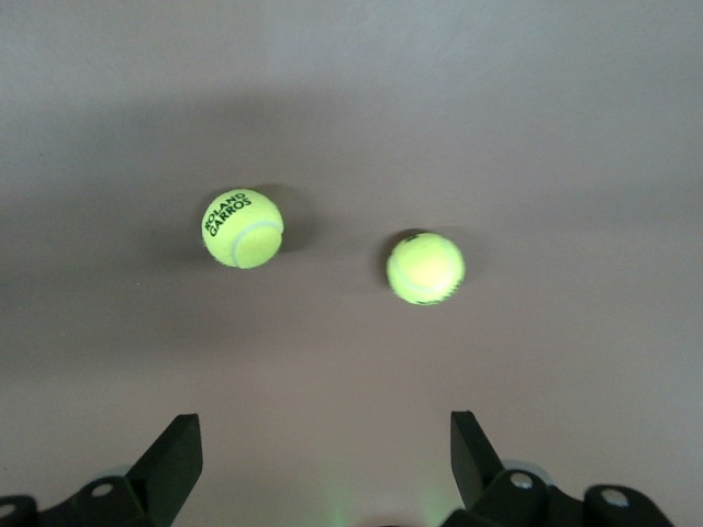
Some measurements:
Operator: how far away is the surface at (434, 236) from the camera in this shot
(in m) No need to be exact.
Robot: 0.38 m
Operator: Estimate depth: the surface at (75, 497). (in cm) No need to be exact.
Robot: 10 cm
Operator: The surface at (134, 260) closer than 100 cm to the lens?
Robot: yes
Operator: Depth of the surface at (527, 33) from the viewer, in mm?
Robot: 341 mm
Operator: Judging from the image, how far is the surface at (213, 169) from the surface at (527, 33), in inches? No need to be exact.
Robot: 11 in
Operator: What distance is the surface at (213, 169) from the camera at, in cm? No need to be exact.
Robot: 38 cm
